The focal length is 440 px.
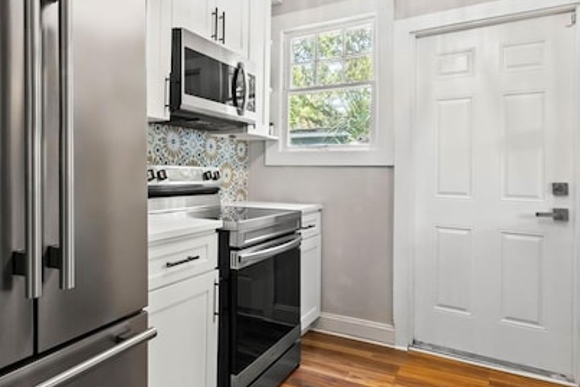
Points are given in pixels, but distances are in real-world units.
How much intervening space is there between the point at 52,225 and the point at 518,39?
275 cm

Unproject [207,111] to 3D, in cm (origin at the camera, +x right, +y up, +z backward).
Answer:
(-43, 42, -223)

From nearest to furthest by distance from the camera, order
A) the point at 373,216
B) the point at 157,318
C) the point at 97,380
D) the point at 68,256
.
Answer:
the point at 68,256 < the point at 97,380 < the point at 157,318 < the point at 373,216

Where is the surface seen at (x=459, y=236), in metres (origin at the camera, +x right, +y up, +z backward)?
(1.03, -0.27, -2.88)

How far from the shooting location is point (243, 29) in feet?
8.90

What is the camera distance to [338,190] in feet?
10.3

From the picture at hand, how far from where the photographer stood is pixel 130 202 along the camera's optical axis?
43.2 inches

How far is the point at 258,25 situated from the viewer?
290cm

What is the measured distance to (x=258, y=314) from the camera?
6.90 feet

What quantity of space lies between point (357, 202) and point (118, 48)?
7.35ft

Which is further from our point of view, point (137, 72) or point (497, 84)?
point (497, 84)

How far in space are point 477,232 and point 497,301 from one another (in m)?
0.42

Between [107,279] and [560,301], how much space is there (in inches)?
100

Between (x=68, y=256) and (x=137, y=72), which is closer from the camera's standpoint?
(x=68, y=256)

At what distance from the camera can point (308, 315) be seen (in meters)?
2.92

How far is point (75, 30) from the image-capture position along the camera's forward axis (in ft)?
3.01

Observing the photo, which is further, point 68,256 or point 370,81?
point 370,81

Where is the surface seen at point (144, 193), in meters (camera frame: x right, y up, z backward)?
(-0.39, 0.00, -1.15)

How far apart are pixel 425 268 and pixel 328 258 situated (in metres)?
0.62

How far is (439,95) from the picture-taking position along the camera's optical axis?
291 cm

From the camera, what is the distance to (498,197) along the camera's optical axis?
278 cm

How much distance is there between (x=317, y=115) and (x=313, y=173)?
417 millimetres

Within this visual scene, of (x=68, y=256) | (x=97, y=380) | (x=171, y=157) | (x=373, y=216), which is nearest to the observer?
(x=68, y=256)
